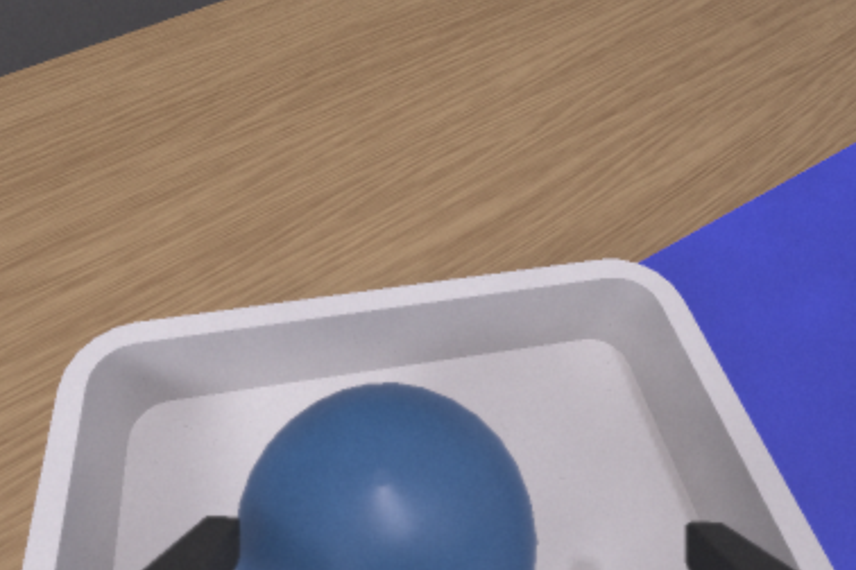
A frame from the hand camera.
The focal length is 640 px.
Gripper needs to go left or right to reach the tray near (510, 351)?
right
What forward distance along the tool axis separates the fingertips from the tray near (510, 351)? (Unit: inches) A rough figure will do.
4in
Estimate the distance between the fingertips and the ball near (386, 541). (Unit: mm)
18mm
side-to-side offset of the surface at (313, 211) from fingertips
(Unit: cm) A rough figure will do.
5cm left
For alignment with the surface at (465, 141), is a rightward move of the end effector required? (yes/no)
yes
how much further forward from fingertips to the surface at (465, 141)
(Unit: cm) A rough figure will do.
17cm
